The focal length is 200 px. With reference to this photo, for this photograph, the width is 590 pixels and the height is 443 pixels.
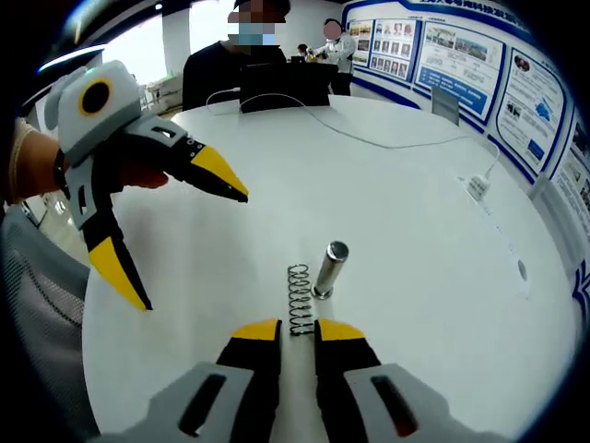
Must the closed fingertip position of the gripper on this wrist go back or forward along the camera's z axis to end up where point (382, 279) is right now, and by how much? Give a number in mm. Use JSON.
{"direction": "forward", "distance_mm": 20}

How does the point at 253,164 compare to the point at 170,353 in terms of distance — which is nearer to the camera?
the point at 170,353

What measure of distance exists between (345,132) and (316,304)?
12.03 inches

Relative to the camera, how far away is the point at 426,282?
142mm

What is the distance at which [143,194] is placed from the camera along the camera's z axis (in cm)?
20.1

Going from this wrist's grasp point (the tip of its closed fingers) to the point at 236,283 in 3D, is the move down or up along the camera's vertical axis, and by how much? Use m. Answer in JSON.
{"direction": "up", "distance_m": 0.019}

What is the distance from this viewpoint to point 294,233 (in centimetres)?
17.1

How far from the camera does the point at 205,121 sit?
361 millimetres

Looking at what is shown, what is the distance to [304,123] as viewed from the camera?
0.338 metres

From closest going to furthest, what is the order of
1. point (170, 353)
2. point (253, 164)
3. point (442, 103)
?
point (170, 353) < point (253, 164) < point (442, 103)

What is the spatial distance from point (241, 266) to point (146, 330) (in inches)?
4.07

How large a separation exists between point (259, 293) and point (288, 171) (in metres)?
0.152

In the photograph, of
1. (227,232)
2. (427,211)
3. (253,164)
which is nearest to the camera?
(227,232)

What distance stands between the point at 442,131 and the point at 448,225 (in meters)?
0.501

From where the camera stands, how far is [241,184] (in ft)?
0.397

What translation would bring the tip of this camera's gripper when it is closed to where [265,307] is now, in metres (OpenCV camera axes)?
(-0.027, -0.005, 0.003)

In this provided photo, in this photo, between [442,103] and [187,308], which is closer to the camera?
[187,308]

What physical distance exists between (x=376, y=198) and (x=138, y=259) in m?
0.262

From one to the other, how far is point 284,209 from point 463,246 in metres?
0.213

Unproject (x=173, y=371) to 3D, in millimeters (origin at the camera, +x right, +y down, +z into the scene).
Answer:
(-89, 103, 88)

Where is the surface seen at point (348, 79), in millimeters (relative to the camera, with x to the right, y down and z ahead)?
(565, -1699, 1699)

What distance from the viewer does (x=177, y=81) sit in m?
2.591

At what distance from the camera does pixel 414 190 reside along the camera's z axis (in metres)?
0.223

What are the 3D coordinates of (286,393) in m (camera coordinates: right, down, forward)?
(-0.008, 0.106, 0.091)

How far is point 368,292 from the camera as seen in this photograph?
13.9 cm

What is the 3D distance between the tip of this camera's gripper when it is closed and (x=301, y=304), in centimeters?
1.0

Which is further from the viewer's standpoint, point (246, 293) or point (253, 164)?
point (253, 164)
